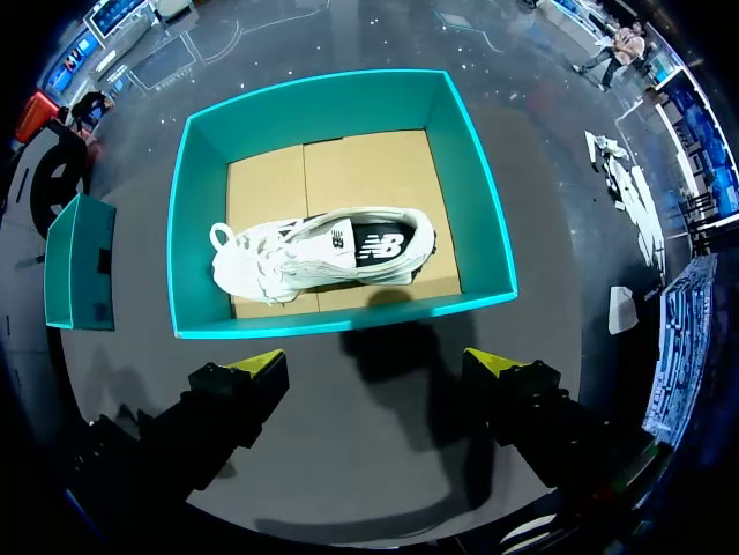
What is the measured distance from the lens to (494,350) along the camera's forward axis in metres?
0.345

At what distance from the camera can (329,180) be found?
0.360 metres

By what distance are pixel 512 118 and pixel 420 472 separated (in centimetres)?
72.7

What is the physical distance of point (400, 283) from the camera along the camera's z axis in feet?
1.080

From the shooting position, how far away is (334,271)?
0.239 m

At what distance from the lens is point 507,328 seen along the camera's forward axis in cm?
35.0

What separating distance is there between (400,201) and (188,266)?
0.309 meters

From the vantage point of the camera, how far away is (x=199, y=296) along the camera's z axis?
0.252 m

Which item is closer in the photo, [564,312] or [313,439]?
[313,439]

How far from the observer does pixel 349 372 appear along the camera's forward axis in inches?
13.11

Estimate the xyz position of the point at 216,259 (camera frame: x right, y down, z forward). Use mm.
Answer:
(-212, -9, 280)

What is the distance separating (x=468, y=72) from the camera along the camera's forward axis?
420mm

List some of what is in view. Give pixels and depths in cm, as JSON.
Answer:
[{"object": "white sneaker", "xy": [323, 248], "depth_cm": 25.1}]

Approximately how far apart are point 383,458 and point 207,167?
0.542 meters

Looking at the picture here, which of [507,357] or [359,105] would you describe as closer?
[359,105]

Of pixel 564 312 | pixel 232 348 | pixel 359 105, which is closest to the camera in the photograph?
pixel 359 105

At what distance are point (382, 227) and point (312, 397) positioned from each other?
26.9 cm

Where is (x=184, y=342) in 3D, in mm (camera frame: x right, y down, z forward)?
(-339, 136, 323)
